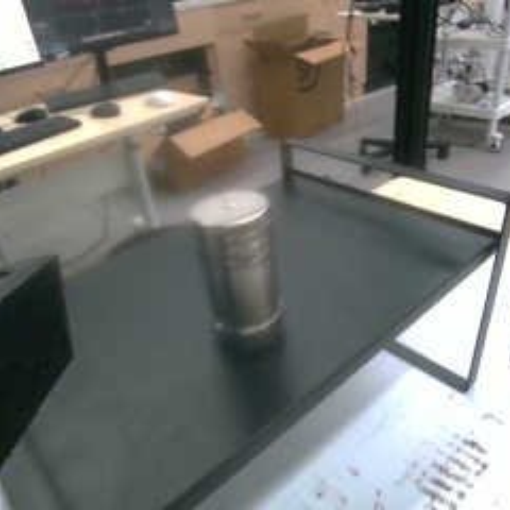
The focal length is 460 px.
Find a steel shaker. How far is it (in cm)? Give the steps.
Position in the image: (239, 268)
Opposite edges: (226, 191), (252, 344)
Span in pixels = √((252 − 226)² + (344 − 191)²) = 155 px
Actual span ≈ 8.3 cm
Distance = focal length × actual span / span in pixels = 460 × 8.3 / 155 = 24.6 cm
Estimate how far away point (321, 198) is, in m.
0.402
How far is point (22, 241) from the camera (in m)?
2.177
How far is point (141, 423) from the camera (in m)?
0.221
